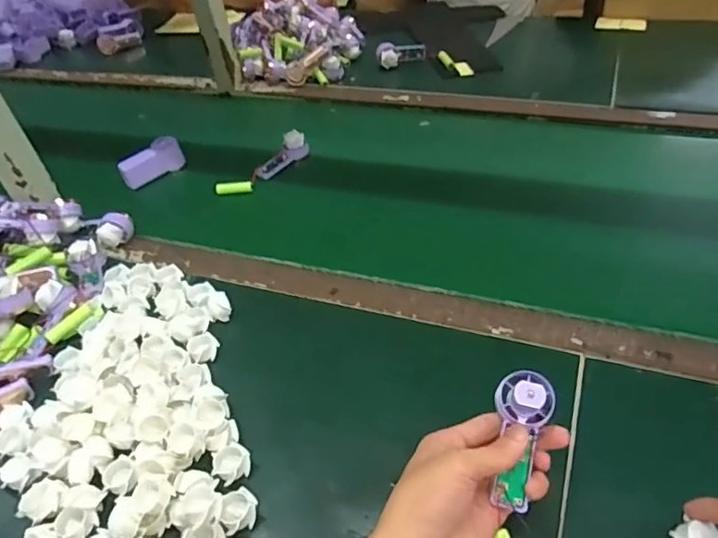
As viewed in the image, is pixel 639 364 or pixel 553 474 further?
pixel 639 364

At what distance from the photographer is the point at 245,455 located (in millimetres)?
463

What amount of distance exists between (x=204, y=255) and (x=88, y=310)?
14.6 cm

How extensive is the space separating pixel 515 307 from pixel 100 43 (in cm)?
113.6

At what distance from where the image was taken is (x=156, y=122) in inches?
39.19

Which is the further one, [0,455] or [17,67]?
[17,67]

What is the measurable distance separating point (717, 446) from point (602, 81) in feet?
2.479

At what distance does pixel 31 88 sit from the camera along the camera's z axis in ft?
3.747

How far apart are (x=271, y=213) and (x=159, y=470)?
442 millimetres

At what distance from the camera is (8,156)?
2.133 ft

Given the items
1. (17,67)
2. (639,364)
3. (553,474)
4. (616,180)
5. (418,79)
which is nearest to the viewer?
(553,474)

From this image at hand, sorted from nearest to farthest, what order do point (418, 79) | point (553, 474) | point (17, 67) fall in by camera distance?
point (553, 474)
point (418, 79)
point (17, 67)

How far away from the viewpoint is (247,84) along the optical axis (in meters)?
1.018

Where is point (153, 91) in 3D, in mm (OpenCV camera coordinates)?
(-403, -350, 1097)

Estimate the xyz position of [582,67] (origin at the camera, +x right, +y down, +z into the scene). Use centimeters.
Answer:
(43.1, -39.0, 104.6)

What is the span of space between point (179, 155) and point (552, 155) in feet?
1.840

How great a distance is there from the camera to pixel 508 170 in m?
0.813

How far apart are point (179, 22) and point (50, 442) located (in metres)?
1.181

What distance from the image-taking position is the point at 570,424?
466 millimetres

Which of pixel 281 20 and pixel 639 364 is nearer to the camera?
pixel 639 364

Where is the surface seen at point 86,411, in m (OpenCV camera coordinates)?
(-0.236, 0.124, 0.488)

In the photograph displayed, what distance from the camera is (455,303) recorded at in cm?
57.6

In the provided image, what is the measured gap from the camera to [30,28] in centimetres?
132.9
